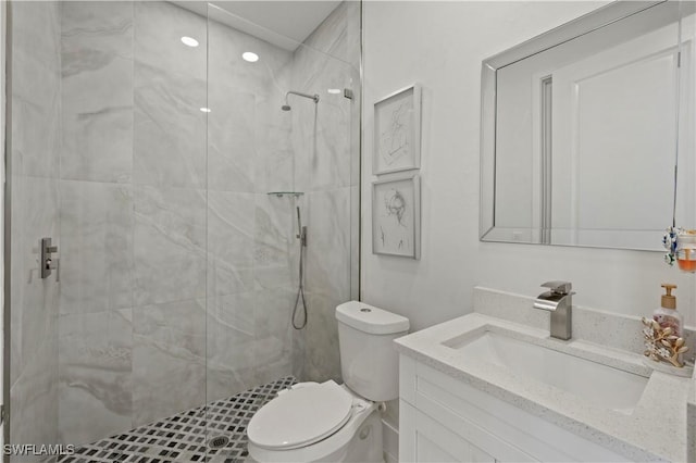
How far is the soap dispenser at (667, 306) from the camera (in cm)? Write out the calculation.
Endpoints: (667, 283), (676, 335)
Physical span ≈ 13.2 cm
Span in the image = √((676 − 667)² + (335 − 283)²) = 53 px
Focal length ≈ 310 px
Distance = focal length × physical span / span in the image = 310 × 13.2 / 53 = 77.2 cm
